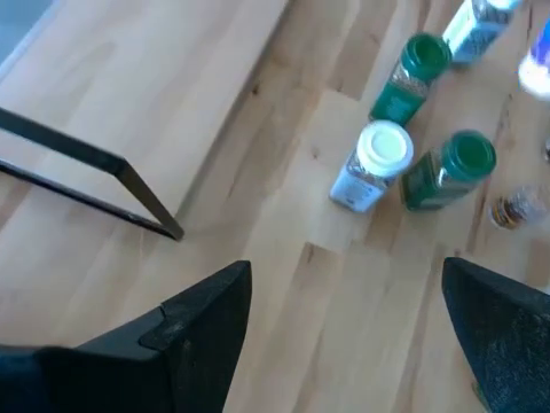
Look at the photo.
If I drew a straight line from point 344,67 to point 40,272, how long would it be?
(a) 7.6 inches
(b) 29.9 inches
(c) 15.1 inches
c
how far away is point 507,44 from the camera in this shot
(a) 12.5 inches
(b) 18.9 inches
b
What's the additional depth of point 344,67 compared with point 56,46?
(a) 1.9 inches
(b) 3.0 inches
b
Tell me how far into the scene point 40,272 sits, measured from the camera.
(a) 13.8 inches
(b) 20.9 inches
a
